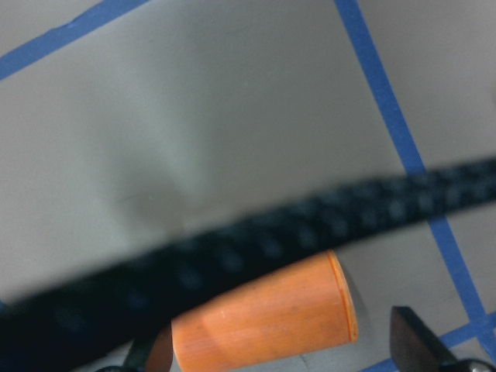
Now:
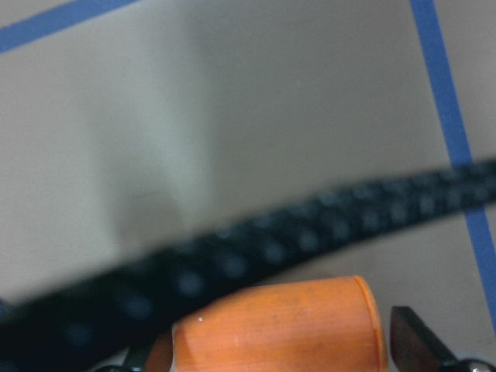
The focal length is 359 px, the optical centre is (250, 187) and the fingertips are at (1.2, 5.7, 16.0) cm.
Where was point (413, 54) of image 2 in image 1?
[344, 47]
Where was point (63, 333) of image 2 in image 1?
[64, 327]
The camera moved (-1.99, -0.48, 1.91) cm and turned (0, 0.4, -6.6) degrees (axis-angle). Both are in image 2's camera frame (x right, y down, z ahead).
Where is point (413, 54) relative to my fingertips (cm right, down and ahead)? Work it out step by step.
Same point in image 1: (344, 47)
Lens distortion: small
With the camera's turn undone = (344, 47) rotated by (0, -0.4, 6.6) degrees = (357, 59)
Parallax in x = 357 - 413 = -56 px
Pixels from centre = 357 - 250 = 107 px
Depth = (focal length × move right - pixels from centre × move ahead) / parallax = (359 × (-1.99) - 107 × 1.91) / (-56) = (-714.41 - 204.37) / (-56) = -918.78 / (-56) = 16.4 cm
Right of the camera = (x - centre x) × depth / focal length = (413 - 250) × 16.4 / 359 = 7.4 cm
Down from the camera = (y - centre y) × depth / focal length = (54 - 187) × 16.4 / 359 = -6.1 cm
Offset = (right, down, depth) - fingertips = (7.4, -6.1, 16.4) - (1.2, 5.7, 16.0) = (6.2, -11.8, 0.4) cm
Would the fingertips close on that exact spot? no
